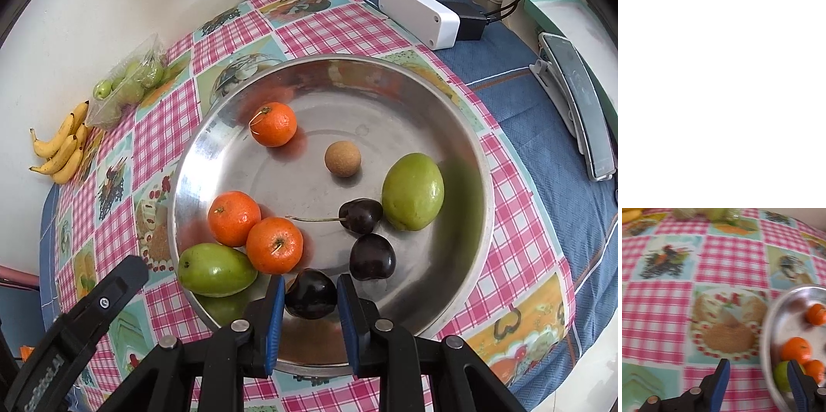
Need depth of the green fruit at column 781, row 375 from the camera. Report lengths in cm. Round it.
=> 14 centimeters
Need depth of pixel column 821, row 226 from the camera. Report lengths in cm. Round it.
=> 39 centimeters
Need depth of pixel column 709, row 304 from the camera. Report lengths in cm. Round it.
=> 22 centimeters
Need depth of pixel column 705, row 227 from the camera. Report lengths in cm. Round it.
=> 30 centimeters
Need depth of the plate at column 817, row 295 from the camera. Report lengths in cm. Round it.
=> 22 centimeters
